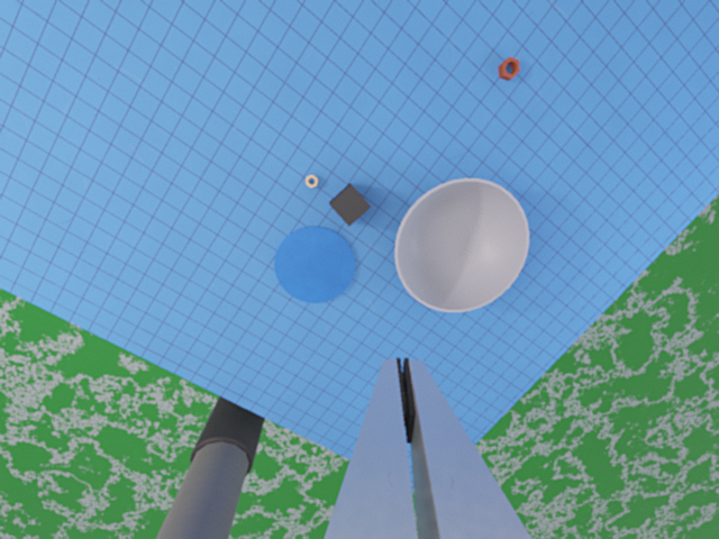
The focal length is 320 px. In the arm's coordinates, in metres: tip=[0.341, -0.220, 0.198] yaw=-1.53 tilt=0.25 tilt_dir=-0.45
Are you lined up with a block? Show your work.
Block: at (349, 204)
Where the gripper would land: (348, 219)
Error right in the picture ~ 0.001 m
Error up in the picture ~ 0.016 m
Picture right, in the arm's axes = (cos(yaw), sin(yaw)) = (cos(-1.53), sin(-1.53)) = (0.041, -0.999)
Picture up, in the arm's axes = (-sin(yaw), cos(yaw)) = (0.999, 0.041)
Move = error right * picture right + error up * picture up = 0.001 * (0.041, -0.999) + 0.016 * (0.999, 0.041) = (0.016, 0.000) m
Goal = tip + move = (0.341, -0.220) + (0.016, 0.000) = (0.357, -0.220) m
Length of the move = sqrt(0.016**2 + 0.000**2) = 0.016 m
Lined up (within 0.02 m)? 0.016 < 0.02, so yes
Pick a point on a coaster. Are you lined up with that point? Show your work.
Coaster: at (315, 264)
Where the gripper would land: (348, 219)
Error right in the picture ~ -0.042 m
Error up in the picture ~ -0.062 m
Picture right, in the arm's axes = (cos(yaw), sin(yaw)) = (cos(-1.53), sin(-1.53)) = (0.041, -0.999)
Picture up, in the arm's axes = (-sin(yaw), cos(yaw)) = (0.999, 0.041)
Move = error right * picture right + error up * picture up = -0.042 * (0.041, -0.999) + (-0.062) * (0.999, 0.041) = (-0.064, 0.039) m
Goal = tip + move = (0.341, -0.220) + (-0.064, 0.039) = (0.277, -0.181) m
Length of the move = sqrt((-0.064)**2 + 0.039**2) = 0.075 m
Lined up (within 0.02 m)? 0.075 >= 0.02, so no
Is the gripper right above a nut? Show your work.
Nut: at (513, 66)
Where the gripper would land: (348, 219)
Error right in the picture ~ 0.185 m
Error up in the picture ~ 0.167 m
Picture right, in the arm's axes = (cos(yaw), sin(yaw)) = (cos(-1.53), sin(-1.53)) = (0.041, -0.999)
Picture up, in the arm's axes = (-sin(yaw), cos(yaw)) = (0.999, 0.041)
Move = error right * picture right + error up * picture up = 0.185 * (0.041, -0.999) + 0.167 * (0.999, 0.041) = (0.174, -0.178) m
Goal = tip + move = (0.341, -0.220) + (0.174, -0.178) = (0.515, -0.398) m
Length of the move = sqrt(0.174**2 + (-0.178)**2) = 0.249 m
Lined up (within 0.02 m)? 0.249 >= 0.02, so no
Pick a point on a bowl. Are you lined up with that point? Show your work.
Bowl: at (462, 245)
Where the gripper would land: (348, 219)
Error right in the picture ~ 0.150 m
Error up in the picture ~ -0.038 m
Picture right, in the arm's axes = (cos(yaw), sin(yaw)) = (cos(-1.53), sin(-1.53)) = (0.041, -0.999)
Picture up, in the arm's axes = (-sin(yaw), cos(yaw)) = (0.999, 0.041)
Move = error right * picture right + error up * picture up = 0.150 * (0.041, -0.999) + (-0.038) * (0.999, 0.041) = (-0.032, -0.151) m
Goal = tip + move = (0.341, -0.220) + (-0.032, -0.151) = (0.309, -0.371) m
Length of the move = sqrt((-0.032)**2 + (-0.151)**2) = 0.154 m
Lined up (within 0.02 m)? 0.154 >= 0.02, so no
